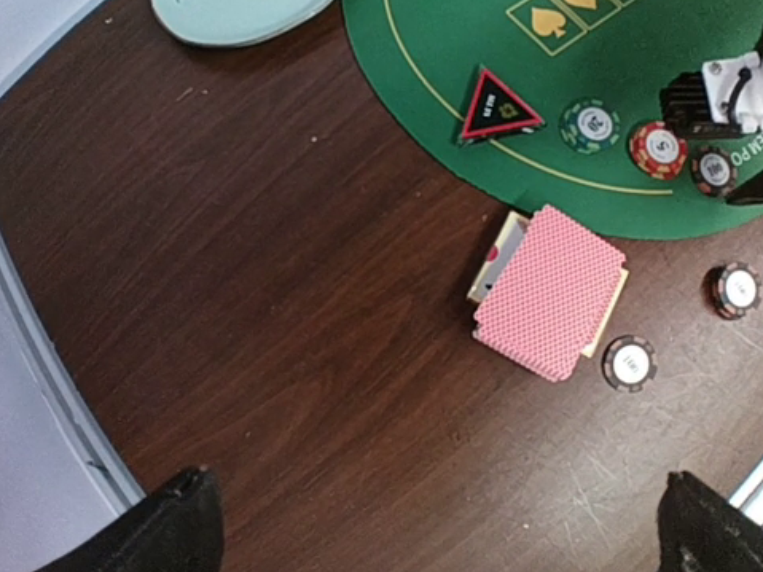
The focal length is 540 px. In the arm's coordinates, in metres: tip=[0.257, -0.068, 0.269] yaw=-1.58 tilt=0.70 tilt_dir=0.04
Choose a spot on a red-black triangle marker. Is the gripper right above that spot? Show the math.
Red-black triangle marker: pixel (497, 112)
Where the gripper would land: (451, 415)
Offset right in the image ≈ 0.035 m
Offset up in the image ≈ 0.212 m
Image right, in the arm's axes = (cos(yaw), sin(yaw)) = (cos(-1.58), sin(-1.58)) = (-0.009, -1.000)
Image up, in the arm's axes = (-sin(yaw), cos(yaw)) = (1.000, -0.009)
Move = offset right * image right + offset up * image up = 0.035 * (-0.009, -1.000) + 0.212 * (1.000, -0.009) = (0.212, -0.037) m
New position = tip + move = (0.257, -0.068) + (0.212, -0.037) = (0.469, -0.105) m
Distance to move = sqrt(0.212^2 + (-0.037)^2) = 0.215 m
Lined up (within 0.02 m)? 0.215 >= 0.02, so no
